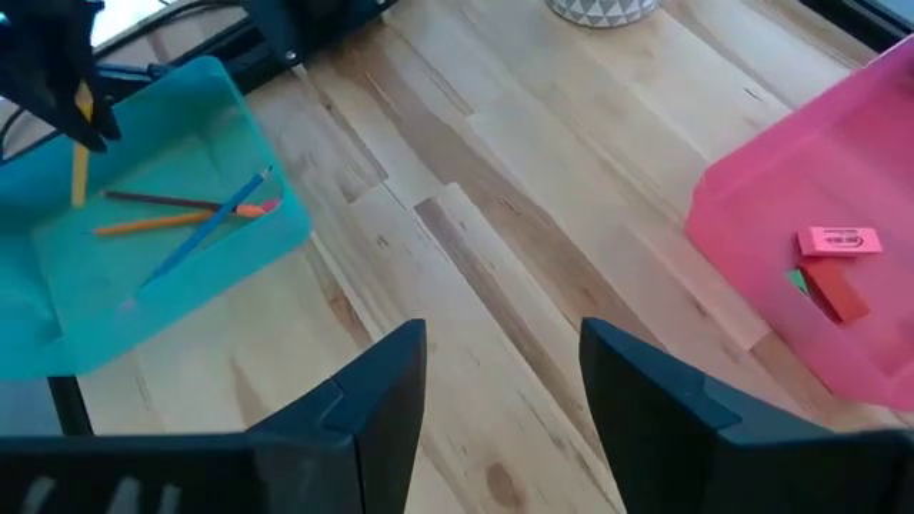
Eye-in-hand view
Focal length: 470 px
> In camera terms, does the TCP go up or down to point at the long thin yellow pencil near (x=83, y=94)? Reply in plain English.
In the wrist camera frame, the gripper points at the long thin yellow pencil near (x=83, y=94) by going up.
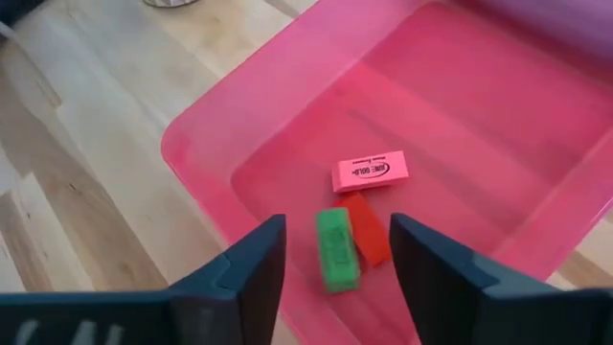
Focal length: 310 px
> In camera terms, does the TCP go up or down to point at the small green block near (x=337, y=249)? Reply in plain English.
In the wrist camera frame, the gripper points at the small green block near (x=337, y=249) by going down.
